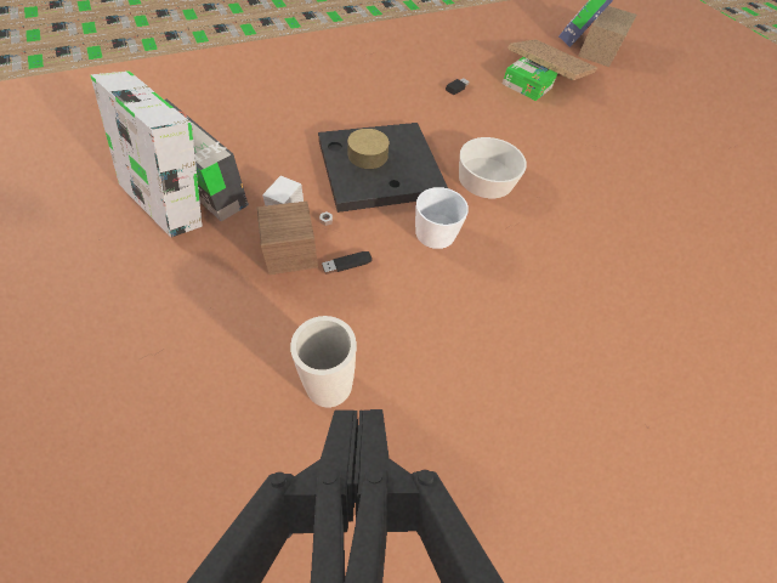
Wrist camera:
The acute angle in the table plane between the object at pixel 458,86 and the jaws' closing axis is 44 deg.
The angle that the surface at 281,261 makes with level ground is 90 deg.
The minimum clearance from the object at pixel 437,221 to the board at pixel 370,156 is 2.6cm.
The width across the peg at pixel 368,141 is 4.7cm.
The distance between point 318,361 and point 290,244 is 11.0cm.
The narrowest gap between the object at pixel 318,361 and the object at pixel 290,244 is 10.1cm.
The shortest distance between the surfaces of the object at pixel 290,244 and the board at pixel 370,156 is 4.0cm.
